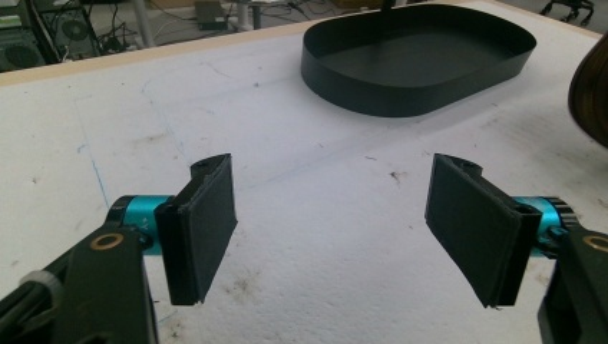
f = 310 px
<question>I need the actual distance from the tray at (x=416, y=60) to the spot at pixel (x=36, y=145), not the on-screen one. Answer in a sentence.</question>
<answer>The distance of the tray at (x=416, y=60) from the spot at pixel (x=36, y=145) is about 365 mm.</answer>
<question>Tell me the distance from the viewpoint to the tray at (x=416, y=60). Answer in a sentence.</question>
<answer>The distance between the lens and the tray at (x=416, y=60) is 360 mm.</answer>
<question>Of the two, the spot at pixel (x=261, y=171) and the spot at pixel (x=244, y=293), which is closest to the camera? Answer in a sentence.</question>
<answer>Between the spot at pixel (x=261, y=171) and the spot at pixel (x=244, y=293), the one closer to the camera is the spot at pixel (x=244, y=293).</answer>
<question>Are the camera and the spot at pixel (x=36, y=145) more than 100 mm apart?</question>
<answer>Yes.</answer>
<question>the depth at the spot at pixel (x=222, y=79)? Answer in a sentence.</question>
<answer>As far as I can tell, the spot at pixel (x=222, y=79) is 297 mm from the camera.</answer>
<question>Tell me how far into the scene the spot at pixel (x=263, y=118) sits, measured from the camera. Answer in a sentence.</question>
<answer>Seen from the camera, the spot at pixel (x=263, y=118) lies at a depth of 256 mm.</answer>
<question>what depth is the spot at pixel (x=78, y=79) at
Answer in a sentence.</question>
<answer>The distance between the lens and the spot at pixel (x=78, y=79) is 277 mm.</answer>
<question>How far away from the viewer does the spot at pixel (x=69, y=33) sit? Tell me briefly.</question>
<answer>The depth of the spot at pixel (x=69, y=33) is 1202 mm.</answer>
